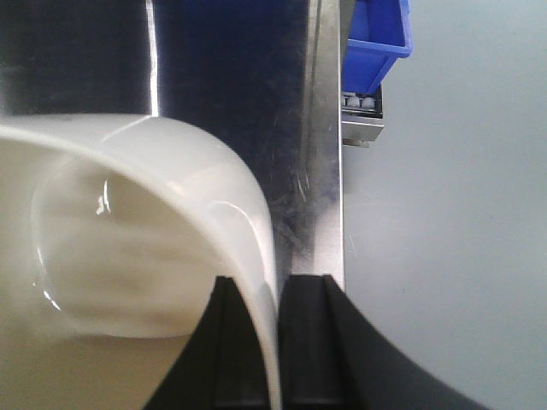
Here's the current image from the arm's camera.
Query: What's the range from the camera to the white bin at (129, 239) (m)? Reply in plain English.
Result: Measured from the camera, the white bin at (129, 239) is 0.172 meters away.
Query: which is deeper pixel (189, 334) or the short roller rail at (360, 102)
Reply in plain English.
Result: Of pixel (189, 334) and the short roller rail at (360, 102), the one sitting further away is the short roller rail at (360, 102).
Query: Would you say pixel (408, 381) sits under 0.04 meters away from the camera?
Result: no
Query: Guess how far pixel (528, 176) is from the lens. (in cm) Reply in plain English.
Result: From where the picture was taken, pixel (528, 176) is about 119.6 centimeters away.
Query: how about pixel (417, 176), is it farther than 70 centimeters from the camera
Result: yes
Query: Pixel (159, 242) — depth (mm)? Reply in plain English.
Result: The camera is separated from pixel (159, 242) by 171 millimeters.
